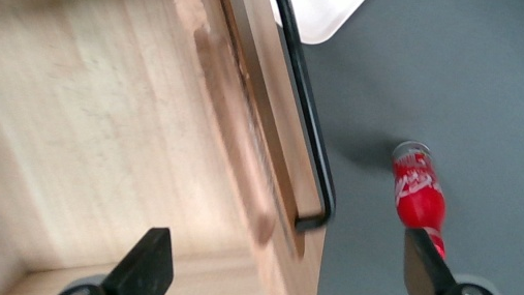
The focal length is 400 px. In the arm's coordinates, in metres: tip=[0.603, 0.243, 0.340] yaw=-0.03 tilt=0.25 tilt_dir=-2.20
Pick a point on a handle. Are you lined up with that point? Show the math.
Handle: pixel (310, 110)
Where the gripper would land: (313, 142)
Error right in the picture ≈ -0.001 m
Error up in the picture ≈ 0.019 m
Picture right, in the arm's axes = (cos(yaw), sin(yaw)) = (cos(-0.03), sin(-0.03)) = (1.000, -0.030)
Picture up, in the arm's axes = (-sin(yaw), cos(yaw)) = (0.030, 1.000)
Move = error right * picture right + error up * picture up = -0.001 * (1.000, -0.030) + 0.019 * (0.030, 1.000) = (0.000, 0.019) m
Goal = tip + move = (0.603, 0.243) + (0.000, 0.019) = (0.603, 0.262) m
Distance to move = sqrt(0.000^2 + 0.019^2) = 0.019 m
Lined up (within 0.02 m)? 0.019 < 0.02, so yes
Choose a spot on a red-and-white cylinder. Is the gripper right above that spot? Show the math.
Red-and-white cylinder: pixel (417, 198)
Where the gripper would land: (313, 142)
Error right in the picture ≈ 0.086 m
Error up in the picture ≈ -0.132 m
Picture right, in the arm's axes = (cos(yaw), sin(yaw)) = (cos(-0.03), sin(-0.03)) = (1.000, -0.030)
Picture up, in the arm's axes = (-sin(yaw), cos(yaw)) = (0.030, 1.000)
Move = error right * picture right + error up * picture up = 0.086 * (1.000, -0.030) + (-0.132) * (0.030, 1.000) = (0.082, -0.135) m
Goal = tip + move = (0.603, 0.243) + (0.082, -0.135) = (0.685, 0.108) m
Distance to move = sqrt(0.082^2 + (-0.135)^2) = 0.158 m
Lined up (within 0.02 m)? 0.158 >= 0.02, so no
